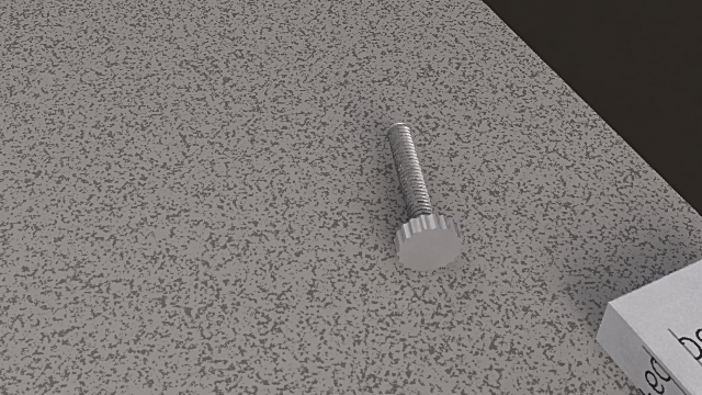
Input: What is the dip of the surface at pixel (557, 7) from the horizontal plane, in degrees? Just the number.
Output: 90
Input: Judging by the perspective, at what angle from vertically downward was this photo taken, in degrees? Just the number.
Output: 44
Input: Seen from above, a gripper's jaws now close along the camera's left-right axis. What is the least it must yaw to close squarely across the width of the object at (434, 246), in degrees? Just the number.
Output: 10
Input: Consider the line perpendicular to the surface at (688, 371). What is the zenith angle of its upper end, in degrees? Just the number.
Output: 0
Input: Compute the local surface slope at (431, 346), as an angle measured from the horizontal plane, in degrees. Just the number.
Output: 0
